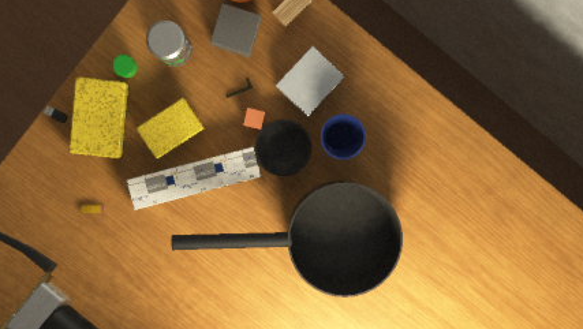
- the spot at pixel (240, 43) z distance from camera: 124 centimeters
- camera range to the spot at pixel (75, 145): 126 centimeters
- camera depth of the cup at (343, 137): 131 centimeters
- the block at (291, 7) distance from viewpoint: 129 centimeters
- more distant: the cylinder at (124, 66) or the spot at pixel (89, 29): The spot at pixel (89, 29)
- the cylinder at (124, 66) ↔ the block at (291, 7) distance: 27 centimeters
